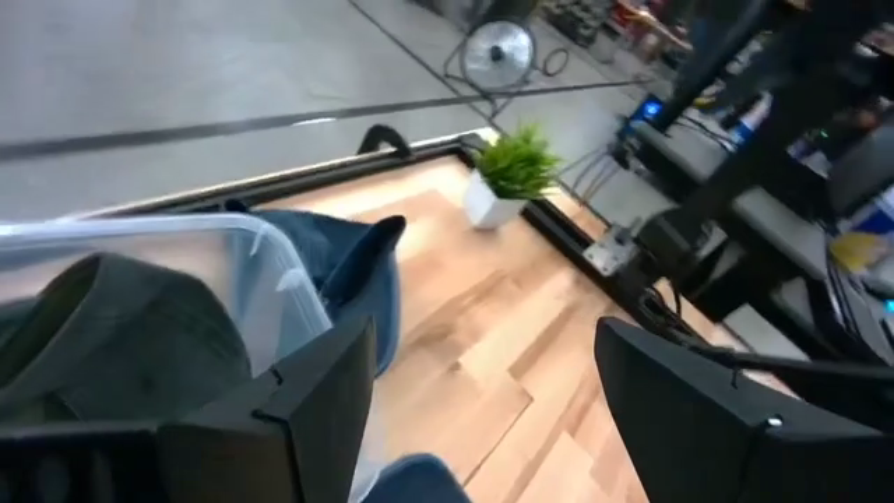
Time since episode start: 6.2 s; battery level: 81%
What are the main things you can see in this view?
Wooden table, clear bin, dark fabric items, potted plant, fan, robot arm

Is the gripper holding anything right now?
No, its jaws are open with nothing gripped between them.

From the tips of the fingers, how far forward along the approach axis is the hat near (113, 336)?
12.4 cm

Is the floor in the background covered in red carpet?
No, it's bare grey

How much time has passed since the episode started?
6.2 seconds have passed since the episode started.

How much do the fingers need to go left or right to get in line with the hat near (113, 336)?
left: 20.0 cm

